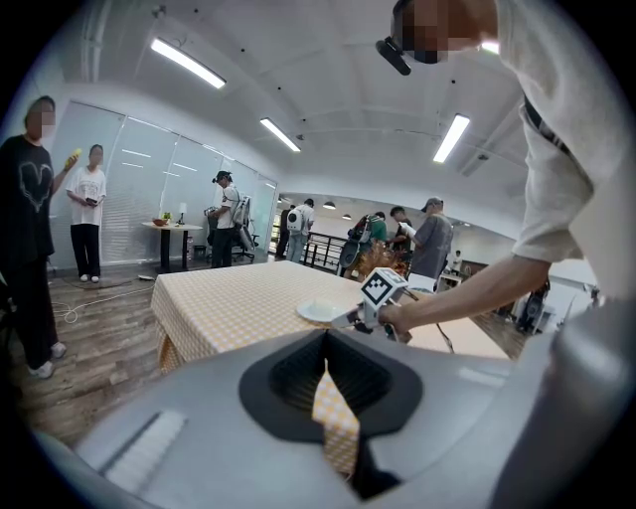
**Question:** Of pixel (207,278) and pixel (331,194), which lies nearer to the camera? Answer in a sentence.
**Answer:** Of pixel (207,278) and pixel (331,194), the shallower in depth is pixel (207,278).

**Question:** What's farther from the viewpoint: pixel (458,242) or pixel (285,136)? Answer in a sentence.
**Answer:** Of pixel (458,242) and pixel (285,136), the more remote from the camera is pixel (458,242).

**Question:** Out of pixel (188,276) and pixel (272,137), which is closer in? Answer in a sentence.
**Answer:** Comparing how far pixel (188,276) and pixel (272,137) are from the camera, the nearer is pixel (188,276).

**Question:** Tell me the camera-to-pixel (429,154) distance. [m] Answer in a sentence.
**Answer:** The camera is separated from pixel (429,154) by 2.82 meters.

